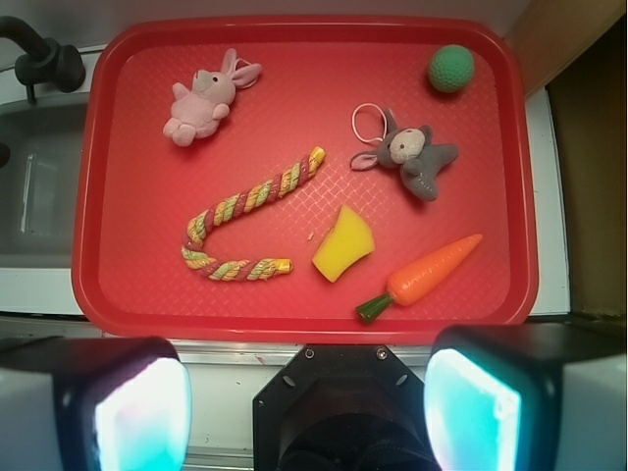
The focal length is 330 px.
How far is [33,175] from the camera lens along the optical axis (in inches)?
11.90

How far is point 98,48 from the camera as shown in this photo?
0.316 meters

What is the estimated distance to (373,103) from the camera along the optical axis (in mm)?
300

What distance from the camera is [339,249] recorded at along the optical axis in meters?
0.271

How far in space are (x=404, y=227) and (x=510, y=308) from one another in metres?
0.116

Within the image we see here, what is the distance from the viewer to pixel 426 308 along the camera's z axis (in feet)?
0.923

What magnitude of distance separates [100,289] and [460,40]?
0.414 m

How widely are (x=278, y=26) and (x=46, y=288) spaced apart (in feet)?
1.092

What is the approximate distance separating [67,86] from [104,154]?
0.087 m

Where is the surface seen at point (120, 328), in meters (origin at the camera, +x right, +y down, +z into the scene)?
(-0.154, 0.076, 0.273)

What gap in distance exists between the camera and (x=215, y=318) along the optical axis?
0.281m

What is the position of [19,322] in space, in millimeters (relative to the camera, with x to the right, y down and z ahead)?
(-270, 80, 290)

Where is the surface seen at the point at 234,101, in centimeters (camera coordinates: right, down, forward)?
(-6.0, -13.0, 30.1)

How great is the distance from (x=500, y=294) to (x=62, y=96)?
1.532 feet

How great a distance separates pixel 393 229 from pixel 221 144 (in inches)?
6.91

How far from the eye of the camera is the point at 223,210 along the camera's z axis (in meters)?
0.282

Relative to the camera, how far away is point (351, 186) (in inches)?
11.53

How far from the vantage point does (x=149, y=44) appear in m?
0.307
